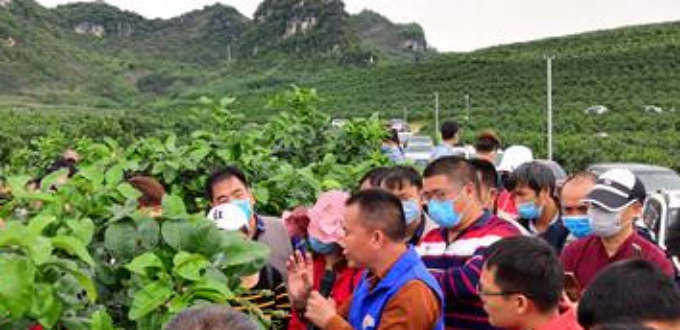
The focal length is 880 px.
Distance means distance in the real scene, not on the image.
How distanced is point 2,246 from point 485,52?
68275 mm

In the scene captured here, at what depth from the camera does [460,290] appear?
3705 millimetres

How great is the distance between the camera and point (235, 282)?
8.93 feet

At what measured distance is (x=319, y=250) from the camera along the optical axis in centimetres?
416

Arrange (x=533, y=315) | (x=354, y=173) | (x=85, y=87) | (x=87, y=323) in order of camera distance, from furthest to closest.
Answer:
(x=85, y=87) → (x=354, y=173) → (x=533, y=315) → (x=87, y=323)

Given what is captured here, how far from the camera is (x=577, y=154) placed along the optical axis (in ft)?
93.7

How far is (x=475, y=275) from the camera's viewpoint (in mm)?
3654

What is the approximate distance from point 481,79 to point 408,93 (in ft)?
15.4

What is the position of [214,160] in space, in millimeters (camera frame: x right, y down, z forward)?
(-845, -32, 5905)

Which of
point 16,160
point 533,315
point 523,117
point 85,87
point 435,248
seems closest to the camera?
point 533,315

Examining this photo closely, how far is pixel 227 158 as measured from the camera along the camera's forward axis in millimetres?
5873

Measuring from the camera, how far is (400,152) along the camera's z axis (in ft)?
28.4

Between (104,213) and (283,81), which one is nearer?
(104,213)

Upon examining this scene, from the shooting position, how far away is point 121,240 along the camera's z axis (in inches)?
104

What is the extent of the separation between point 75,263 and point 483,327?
1939 mm

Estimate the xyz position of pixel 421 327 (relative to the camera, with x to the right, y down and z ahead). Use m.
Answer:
(0.29, 0.57, 3.11)

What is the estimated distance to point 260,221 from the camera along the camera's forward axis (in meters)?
4.54

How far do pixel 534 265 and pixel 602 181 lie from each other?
5.42 ft

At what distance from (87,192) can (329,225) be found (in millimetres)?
1318

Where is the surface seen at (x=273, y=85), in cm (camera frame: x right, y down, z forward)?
(-586, -698, 7801)

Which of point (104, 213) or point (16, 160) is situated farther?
point (16, 160)

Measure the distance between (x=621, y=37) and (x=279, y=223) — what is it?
2569 inches

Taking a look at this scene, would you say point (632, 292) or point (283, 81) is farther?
point (283, 81)
